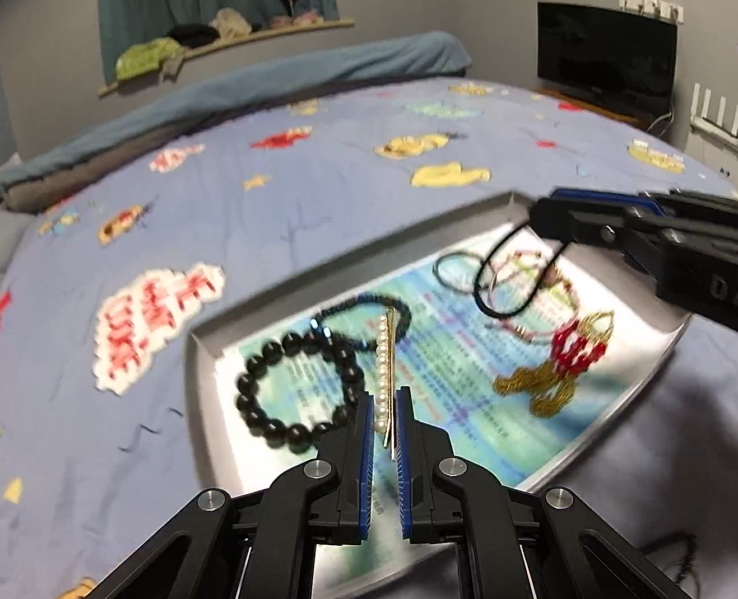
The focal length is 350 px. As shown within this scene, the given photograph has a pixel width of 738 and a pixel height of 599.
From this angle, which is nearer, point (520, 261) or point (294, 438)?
point (294, 438)

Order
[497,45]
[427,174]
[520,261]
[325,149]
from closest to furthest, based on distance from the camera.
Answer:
1. [520,261]
2. [427,174]
3. [325,149]
4. [497,45]

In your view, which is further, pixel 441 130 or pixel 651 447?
pixel 441 130

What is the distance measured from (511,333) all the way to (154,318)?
0.957ft

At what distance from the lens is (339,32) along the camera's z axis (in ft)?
5.657

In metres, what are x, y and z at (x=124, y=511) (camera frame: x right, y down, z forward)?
(-0.156, 0.129, 0.144)

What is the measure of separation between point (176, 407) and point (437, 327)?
186 mm

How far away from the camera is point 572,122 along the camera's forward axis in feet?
1.875

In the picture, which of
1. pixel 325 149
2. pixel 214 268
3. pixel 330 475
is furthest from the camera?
pixel 325 149

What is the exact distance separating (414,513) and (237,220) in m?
0.387

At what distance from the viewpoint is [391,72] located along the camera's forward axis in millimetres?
951

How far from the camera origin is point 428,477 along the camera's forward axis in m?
0.074

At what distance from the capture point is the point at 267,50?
1.627m

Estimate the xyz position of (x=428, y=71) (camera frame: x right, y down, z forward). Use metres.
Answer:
(0.195, -0.790, 0.988)

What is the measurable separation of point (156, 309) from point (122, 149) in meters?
0.800

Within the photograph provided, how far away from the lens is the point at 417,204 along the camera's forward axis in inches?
13.59

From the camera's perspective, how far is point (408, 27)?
185.0 cm

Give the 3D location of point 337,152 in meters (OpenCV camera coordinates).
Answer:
(-0.051, -0.231, 0.506)

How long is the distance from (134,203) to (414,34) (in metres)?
2.318

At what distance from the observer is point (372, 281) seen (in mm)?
263

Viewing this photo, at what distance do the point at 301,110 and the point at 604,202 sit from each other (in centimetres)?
88.3

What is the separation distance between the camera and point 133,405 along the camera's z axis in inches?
7.99

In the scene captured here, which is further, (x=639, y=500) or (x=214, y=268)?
(x=214, y=268)
